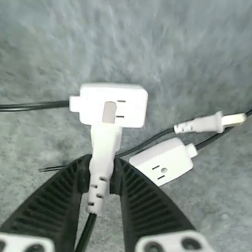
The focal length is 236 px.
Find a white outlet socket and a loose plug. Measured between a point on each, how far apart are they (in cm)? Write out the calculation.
White outlet socket: pixel (126, 105), depth ~ 17.9 cm
Loose plug: pixel (205, 124), depth ~ 19.4 cm
Gap across the image ~ 6.6 cm
Depth gap = 19.4 - 17.9 = 1.5 cm
Distance = sqrt(gap across the image**2 + depth gap**2) = sqrt(6.6**2 + 1.5**2) = 6.8 cm
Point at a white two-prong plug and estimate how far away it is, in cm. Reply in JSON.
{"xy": [101, 152], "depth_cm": 11.9}
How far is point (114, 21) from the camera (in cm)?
17.2
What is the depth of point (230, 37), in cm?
17.9
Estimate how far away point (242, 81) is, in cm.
19.4
